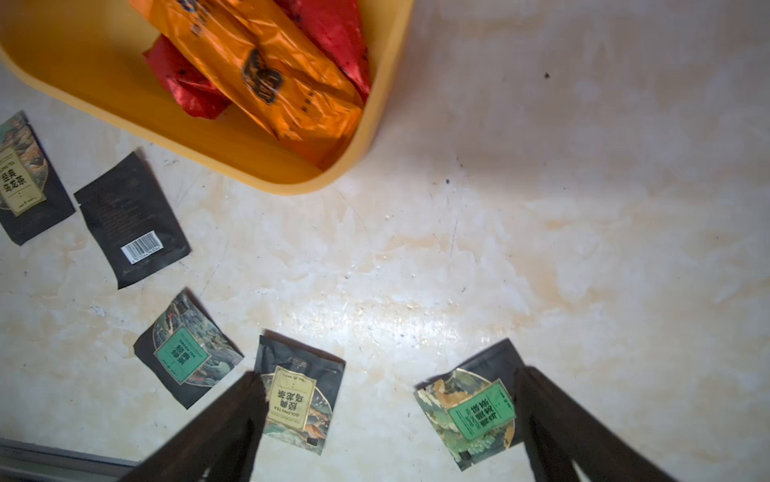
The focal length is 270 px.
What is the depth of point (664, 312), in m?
0.195
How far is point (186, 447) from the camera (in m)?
0.065
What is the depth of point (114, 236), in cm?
24.5
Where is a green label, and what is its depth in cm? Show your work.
Location: (487, 410)
Opposite edges: (474, 396), (493, 428)
Apparent span = √((493 - 474)² + (428 - 396)²) = 37 px
Real span ≈ 3.1 cm
Depth = focal length × real span / apparent span = 270 × 3.1 / 37 = 22.6 cm
